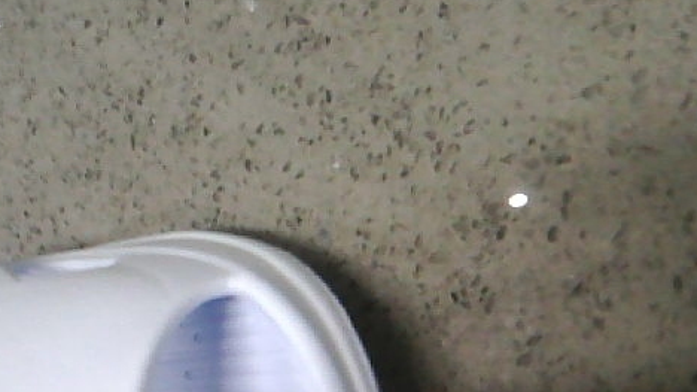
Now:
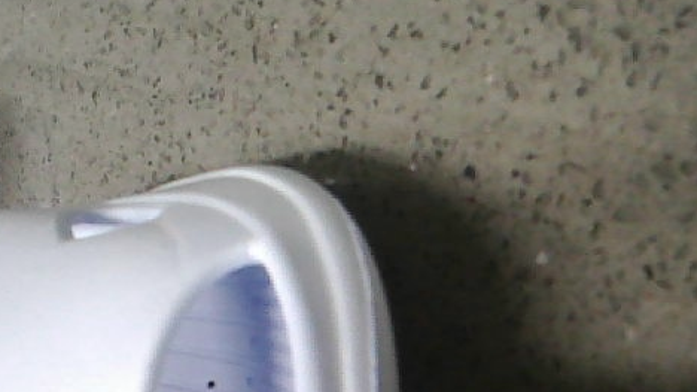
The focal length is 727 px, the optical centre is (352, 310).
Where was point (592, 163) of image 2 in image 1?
[412, 223]
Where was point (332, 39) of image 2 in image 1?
[207, 132]
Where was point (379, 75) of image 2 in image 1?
[247, 160]
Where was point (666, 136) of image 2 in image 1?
[461, 204]
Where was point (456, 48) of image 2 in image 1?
[310, 142]
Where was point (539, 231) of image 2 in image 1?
[378, 274]
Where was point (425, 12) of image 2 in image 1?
[285, 116]
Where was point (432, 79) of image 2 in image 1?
[292, 164]
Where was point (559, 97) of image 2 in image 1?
[388, 178]
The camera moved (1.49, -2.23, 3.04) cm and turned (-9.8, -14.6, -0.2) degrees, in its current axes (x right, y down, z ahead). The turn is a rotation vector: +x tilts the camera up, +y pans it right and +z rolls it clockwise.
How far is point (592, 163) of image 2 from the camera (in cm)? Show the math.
In image 1: (412, 223)
Lens distortion: small
Corrected for the turn = (412, 223) rotated by (9.8, 14.6, 0.2) degrees = (614, 84)
Parallax in y = 84 − 163 = -79 px
Pixels from centre = 84 − 310 = -226 px
Depth = (focal length × move down − pixels from centre × move ahead) / parallax = (727 × (-2.23) − (-226) × 3.04) / (-79) = (-1621.21 − (-687.04)) / (-79) = -934.17 / (-79) = 11.8 cm
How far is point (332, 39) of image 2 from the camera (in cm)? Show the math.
In image 1: (207, 132)
Lens distortion: small
Corrected for the turn = (207, 132) rotated by (9.8, 14.6, 0.2) degrees = (393, -3)
Parallax in x = 393 − 332 = 61 px
Pixels from centre = 393 − 352 = 41 px
Depth = (focal length × move right − pixels from centre × move ahead) / parallax = (727 × 1.49 − 41 × 3.04) / 61 = (1083.23 − 124.64) / 61 = 958.59 / 61 = 15.7 cm
